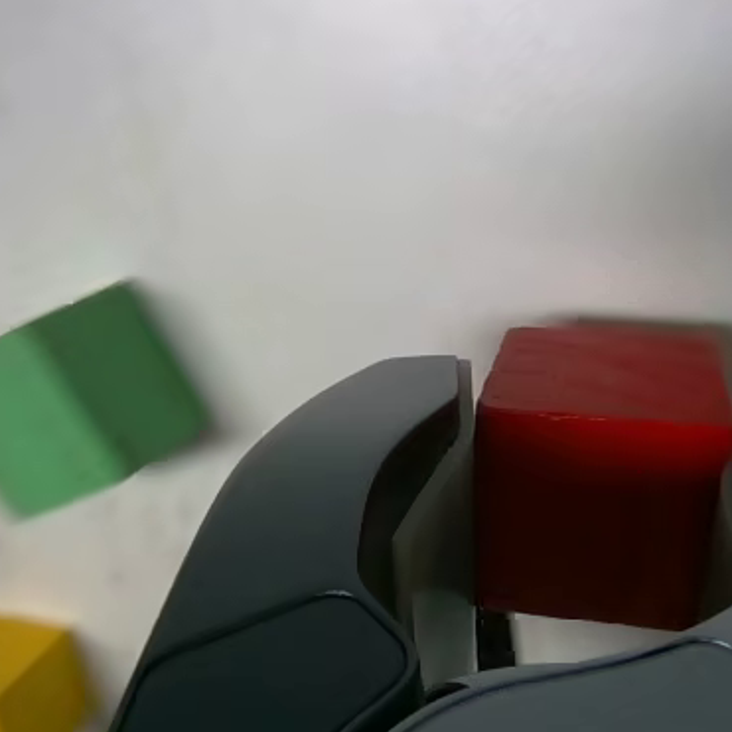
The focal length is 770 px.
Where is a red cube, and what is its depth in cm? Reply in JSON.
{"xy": [606, 431], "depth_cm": 11.2}
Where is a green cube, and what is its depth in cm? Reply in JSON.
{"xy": [72, 401], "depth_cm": 17.3}
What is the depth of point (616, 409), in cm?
11.5
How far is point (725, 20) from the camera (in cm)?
13.2
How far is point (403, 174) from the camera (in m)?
0.16
